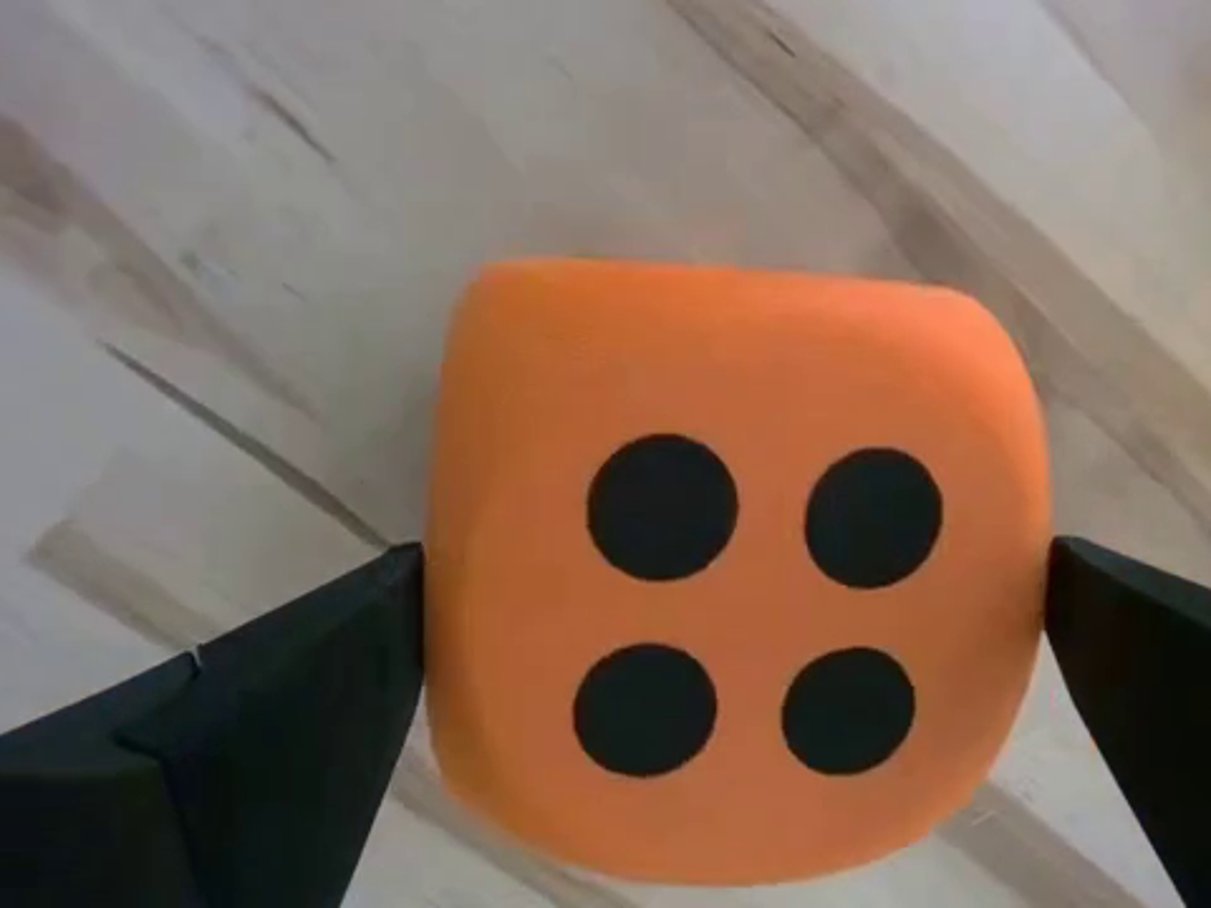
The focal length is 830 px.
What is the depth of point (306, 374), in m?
0.16
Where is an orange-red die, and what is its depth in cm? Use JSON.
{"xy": [740, 525], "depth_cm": 9.9}
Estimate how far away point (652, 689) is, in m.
0.10
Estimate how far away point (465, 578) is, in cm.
9.7
